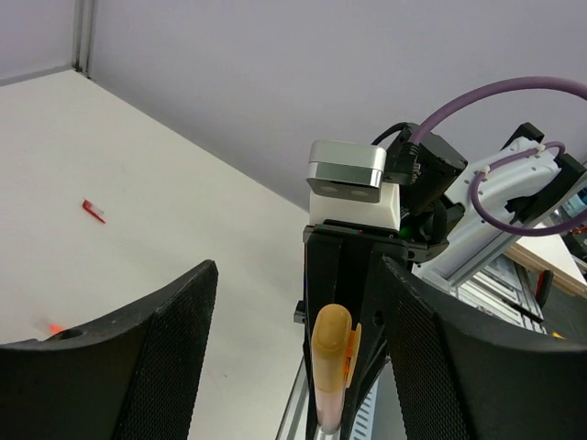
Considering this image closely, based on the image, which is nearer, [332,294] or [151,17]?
[332,294]

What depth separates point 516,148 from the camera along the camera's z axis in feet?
1.44

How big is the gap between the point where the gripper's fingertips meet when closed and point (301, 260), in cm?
54.9

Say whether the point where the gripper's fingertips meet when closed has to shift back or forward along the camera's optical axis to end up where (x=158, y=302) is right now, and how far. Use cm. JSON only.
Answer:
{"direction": "back", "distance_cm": 5.0}

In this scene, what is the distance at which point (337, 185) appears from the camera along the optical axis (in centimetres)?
20.0

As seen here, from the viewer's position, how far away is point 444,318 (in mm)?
85

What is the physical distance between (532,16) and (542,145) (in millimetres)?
279

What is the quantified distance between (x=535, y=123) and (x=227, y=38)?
0.61 m

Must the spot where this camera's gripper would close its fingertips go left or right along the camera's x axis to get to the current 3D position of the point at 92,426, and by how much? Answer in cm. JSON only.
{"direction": "left", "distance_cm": 3.6}

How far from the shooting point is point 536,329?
0.90 metres

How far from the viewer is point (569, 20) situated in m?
0.56

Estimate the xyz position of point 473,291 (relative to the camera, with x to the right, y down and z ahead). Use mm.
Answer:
(436, 174, 891)

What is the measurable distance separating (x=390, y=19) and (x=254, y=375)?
0.62 meters

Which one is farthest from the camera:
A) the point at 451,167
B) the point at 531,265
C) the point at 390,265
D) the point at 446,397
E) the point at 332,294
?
the point at 531,265

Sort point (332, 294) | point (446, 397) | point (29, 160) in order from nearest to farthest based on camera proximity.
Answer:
point (446, 397) < point (332, 294) < point (29, 160)

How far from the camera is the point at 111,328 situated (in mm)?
81

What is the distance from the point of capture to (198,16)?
2.336 feet

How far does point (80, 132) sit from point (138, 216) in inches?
8.84

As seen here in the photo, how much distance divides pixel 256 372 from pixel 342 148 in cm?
40.2

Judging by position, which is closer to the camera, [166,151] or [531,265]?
[166,151]

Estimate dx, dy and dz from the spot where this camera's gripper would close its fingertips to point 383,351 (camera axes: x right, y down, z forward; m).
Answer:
(0.063, 0.075, 0.108)

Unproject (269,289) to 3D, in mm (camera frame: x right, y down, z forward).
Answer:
(-50, 115, 611)

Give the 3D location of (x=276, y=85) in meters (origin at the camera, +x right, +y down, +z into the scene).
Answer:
(-0.046, -0.282, 0.743)

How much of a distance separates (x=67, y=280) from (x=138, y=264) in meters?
0.09

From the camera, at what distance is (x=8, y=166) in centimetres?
54.3

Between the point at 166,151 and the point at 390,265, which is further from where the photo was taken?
the point at 166,151

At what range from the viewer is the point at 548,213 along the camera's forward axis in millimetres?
518
